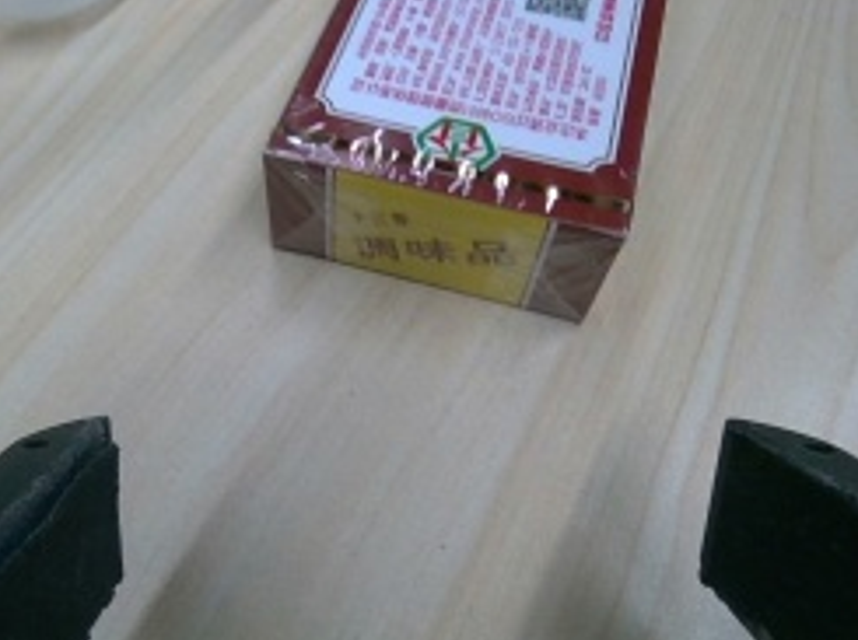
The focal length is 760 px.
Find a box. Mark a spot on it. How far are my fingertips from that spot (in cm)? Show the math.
Where the fingertips would meet: at (411, 463), depth ≈ 11.4 cm
Box: at (453, 155), depth ≈ 12.2 cm
Ahead = object depth - fingertip depth = 12.2 - 11.4 = 0.8 cm
Right of the fingertips ≈ 0.8 cm
Down from the fingertips ≈ -4.9 cm
Distance = sqrt(ahead^2 + right^2 + down^2) = sqrt(0.8^2 + 0.8^2 + (-4.9)^2) = 5.0 cm
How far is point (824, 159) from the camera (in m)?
0.156
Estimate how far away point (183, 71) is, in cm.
16.5
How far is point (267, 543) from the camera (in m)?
0.117
